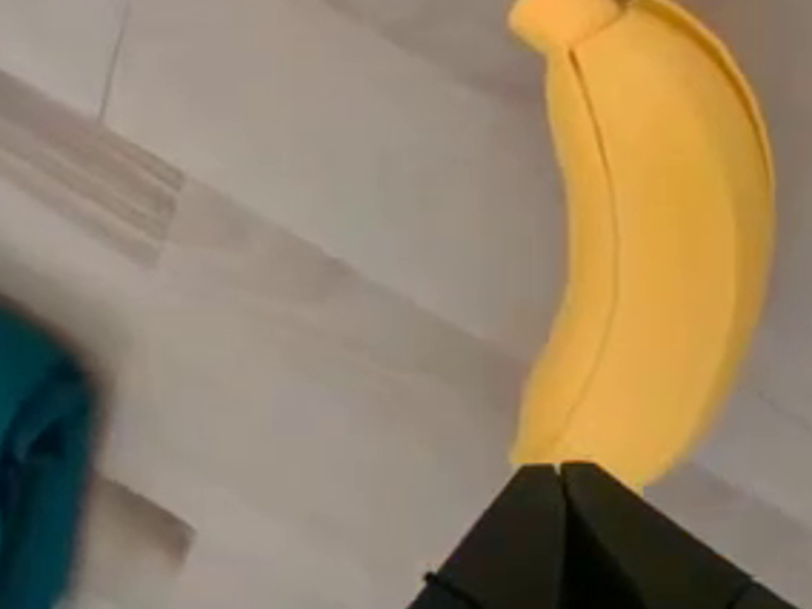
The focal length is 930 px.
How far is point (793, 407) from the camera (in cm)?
18.3
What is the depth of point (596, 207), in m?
0.147
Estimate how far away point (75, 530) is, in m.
0.257
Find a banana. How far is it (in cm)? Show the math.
Pixel: (647, 253)
Endpoints: (564, 228), (773, 228)
Span in the image = 773 - 564 = 209 px
Physical span ≈ 3.4 cm
Depth = focal length · physical span / span in the image = 930 · 3.4 / 209 = 15.1 cm
